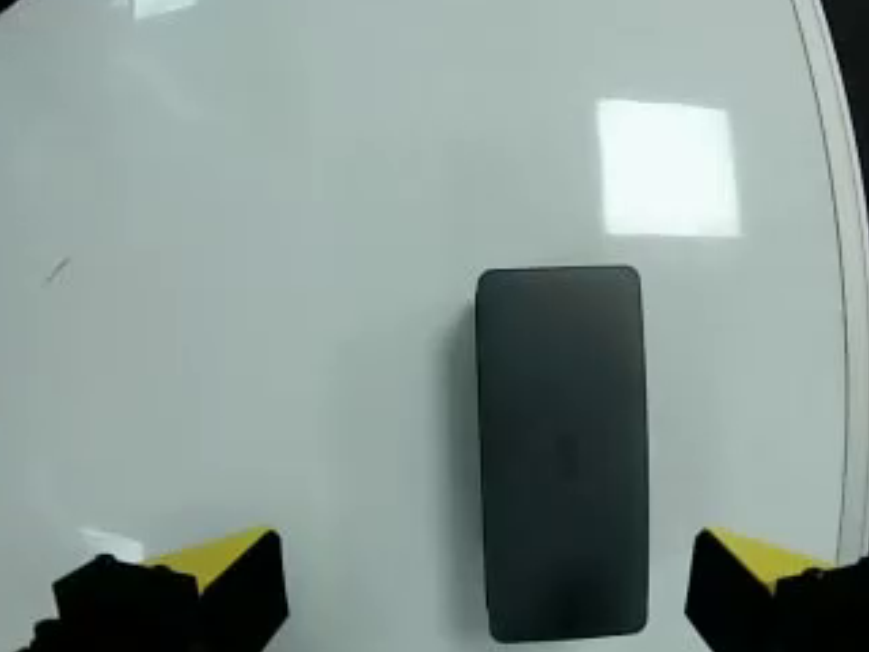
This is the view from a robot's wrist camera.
**Question:** What's the eraser at 563,455's width?
**Answer:** 4.7 cm

**Question:** Give me the range from the camera to the eraser at 563,455.
**Answer:** 15.3 cm

